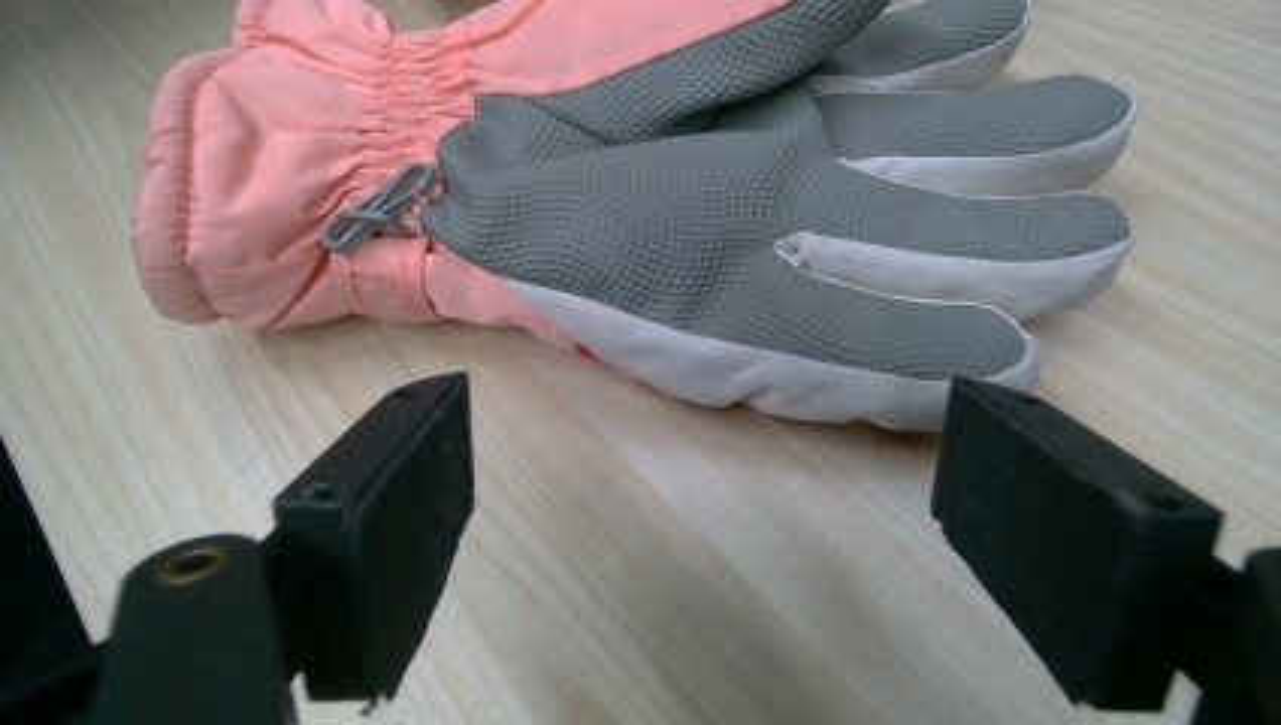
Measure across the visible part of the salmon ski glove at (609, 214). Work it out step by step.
True size ≈ 19.2 cm
Endpoints: (137, 214), (1119, 214)
Size in the image = 1119 - 137 = 982 px
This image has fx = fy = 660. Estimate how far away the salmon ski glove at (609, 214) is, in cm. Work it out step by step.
Depth = focal length · true size / size in the image = 660 · 19.2 / 982 = 12.9 cm
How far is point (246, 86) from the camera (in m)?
0.139
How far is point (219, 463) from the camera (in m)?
0.154
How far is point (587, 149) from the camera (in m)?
0.145
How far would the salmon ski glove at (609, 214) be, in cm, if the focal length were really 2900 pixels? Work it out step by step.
Depth = focal length · true size / size in the image = 2900 · 19.2 / 982 = 56.7 cm
